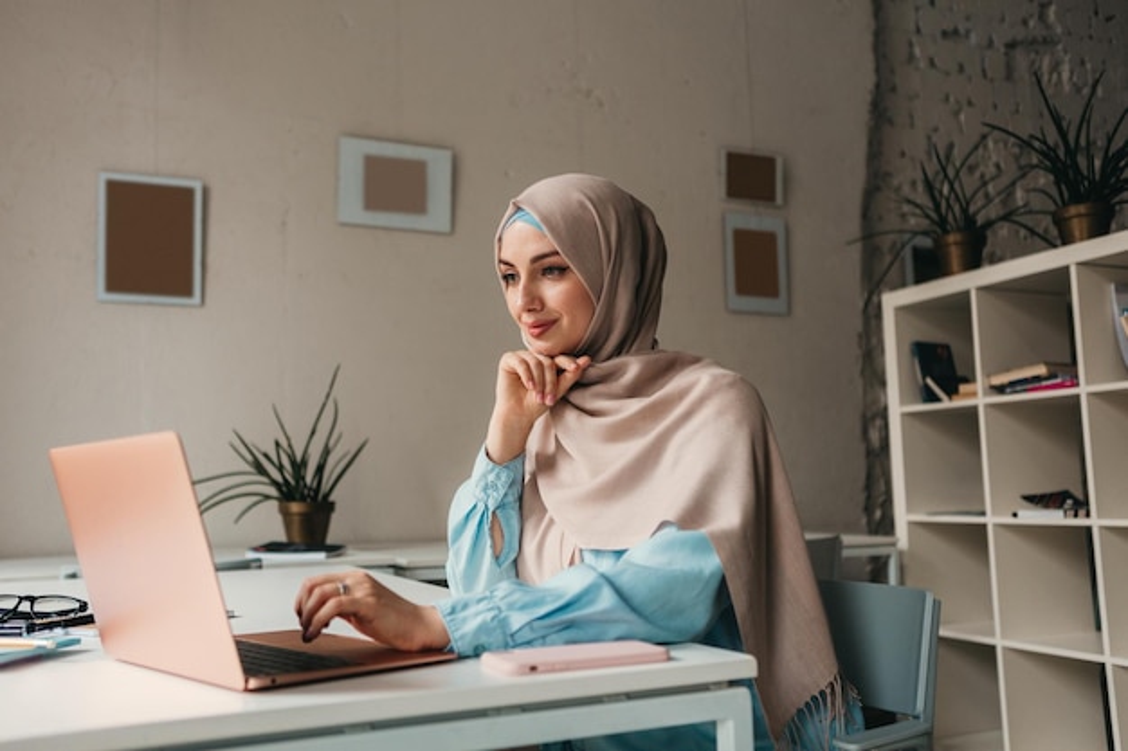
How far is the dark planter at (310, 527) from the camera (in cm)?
278.1
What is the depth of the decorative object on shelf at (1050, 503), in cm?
284.6
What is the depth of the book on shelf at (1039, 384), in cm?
280.6
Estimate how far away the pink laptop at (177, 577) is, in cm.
89.3
